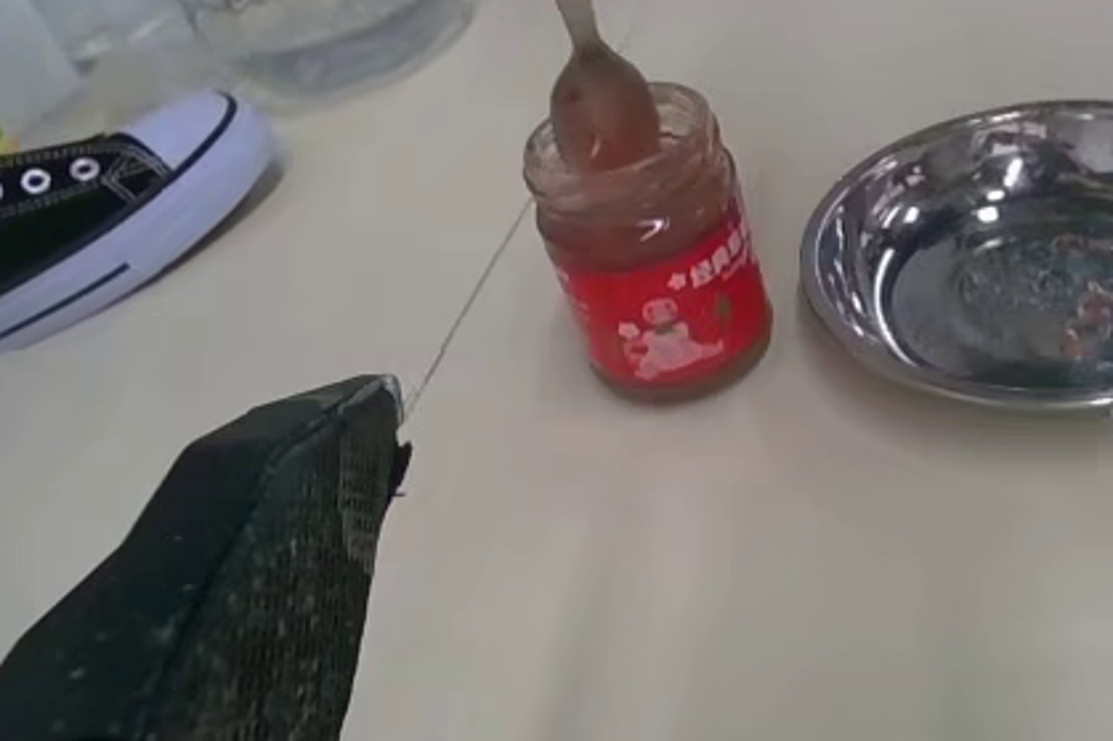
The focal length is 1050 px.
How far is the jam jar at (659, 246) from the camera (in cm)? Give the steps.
Real size: about 5.4 cm
Endpoints: (561, 282), (741, 218)
Size in pixels = sqrt((741 - 561)^2 + (282 - 218)^2) = 191 px
Distance from the camera = focal length * real size / size in pixels = 1050 * 5.4 / 191 = 29.7 cm
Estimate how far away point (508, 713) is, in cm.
25.0
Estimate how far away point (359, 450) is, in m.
0.088
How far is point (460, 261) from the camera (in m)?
0.412
